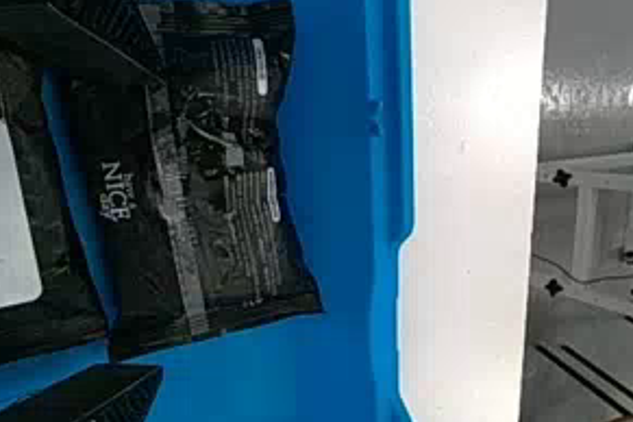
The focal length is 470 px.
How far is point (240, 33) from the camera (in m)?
0.189
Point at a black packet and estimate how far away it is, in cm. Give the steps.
Location: (177, 138)
Edge pixels: (175, 0), (207, 338)
Size in the image = √((207 − 175)² + (338 − 0)²) = 340 px
Actual size ≈ 13.6 cm
Distance = focal length × actual size ÷ size in the image = 470 × 13.6 ÷ 340 = 18.8 cm
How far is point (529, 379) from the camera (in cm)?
179.4
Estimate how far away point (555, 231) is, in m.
1.675
